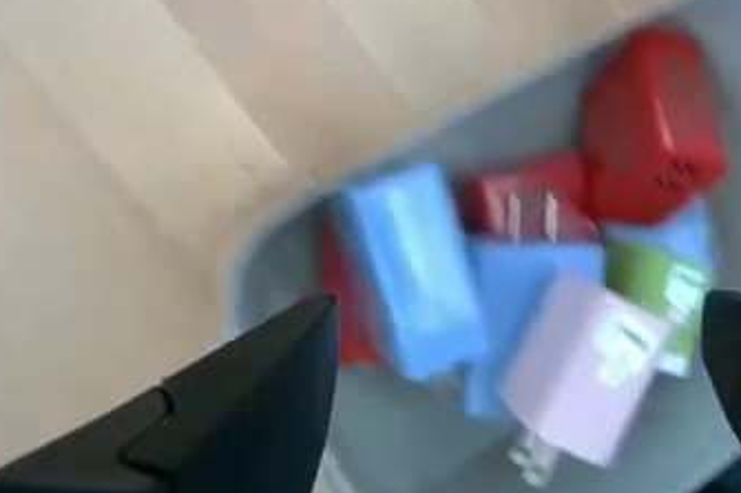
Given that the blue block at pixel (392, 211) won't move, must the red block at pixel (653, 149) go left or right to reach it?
Left
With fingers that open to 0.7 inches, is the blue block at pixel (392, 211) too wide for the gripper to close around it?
Yes
